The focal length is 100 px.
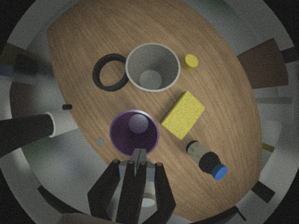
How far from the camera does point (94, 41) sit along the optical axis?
21.9 cm

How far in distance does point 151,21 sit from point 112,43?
142 millimetres

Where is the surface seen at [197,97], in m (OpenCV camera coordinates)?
(0.129, -0.039, 0.240)

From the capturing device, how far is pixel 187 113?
0.210 m

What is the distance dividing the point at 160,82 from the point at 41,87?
7.806ft

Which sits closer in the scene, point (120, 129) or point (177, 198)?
point (120, 129)

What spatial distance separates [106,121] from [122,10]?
15.45 inches

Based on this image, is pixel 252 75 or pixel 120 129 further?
pixel 252 75

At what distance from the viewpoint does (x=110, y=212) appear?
4.250ft

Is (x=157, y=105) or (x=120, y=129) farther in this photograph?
(x=157, y=105)

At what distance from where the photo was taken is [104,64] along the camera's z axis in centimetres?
22.2

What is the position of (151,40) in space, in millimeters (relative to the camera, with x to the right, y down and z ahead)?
(6, -200, 226)

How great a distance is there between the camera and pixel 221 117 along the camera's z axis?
247mm

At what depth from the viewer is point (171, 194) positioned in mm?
46

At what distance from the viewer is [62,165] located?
1192 mm

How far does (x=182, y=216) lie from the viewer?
27.5 centimetres

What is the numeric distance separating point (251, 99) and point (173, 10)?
464 millimetres
